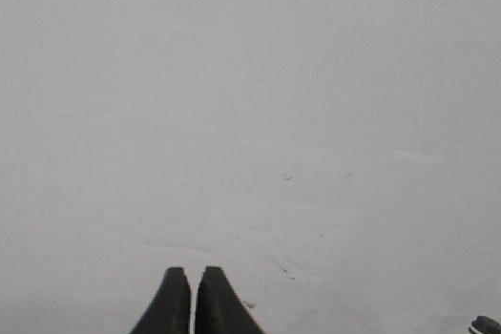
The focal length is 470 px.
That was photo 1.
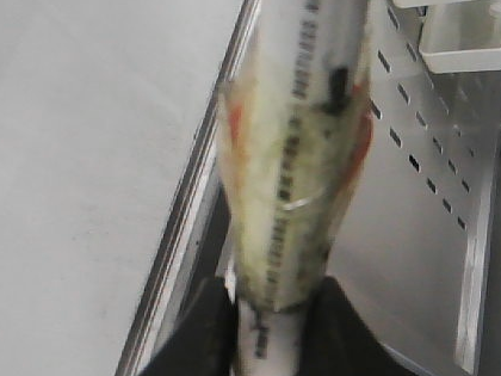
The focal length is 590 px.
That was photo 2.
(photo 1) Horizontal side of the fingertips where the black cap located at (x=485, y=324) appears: right
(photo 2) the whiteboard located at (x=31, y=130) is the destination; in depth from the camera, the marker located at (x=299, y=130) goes farther
